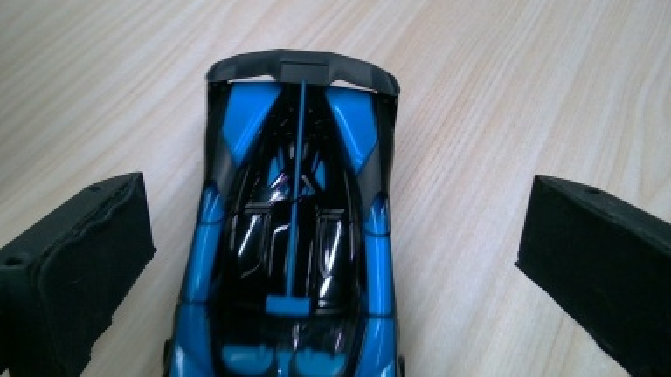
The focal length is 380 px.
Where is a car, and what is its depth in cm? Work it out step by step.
Position in the image: (285, 311)
Edges: (198, 212), (390, 212)
Apparent size = 390 - 198 = 192 px
True size ~ 5.6 cm
Depth = focal length * true size / apparent size = 380 * 5.6 / 192 = 11.1 cm
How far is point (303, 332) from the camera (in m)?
0.102
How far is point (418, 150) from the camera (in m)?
0.164
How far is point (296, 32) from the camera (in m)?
0.191
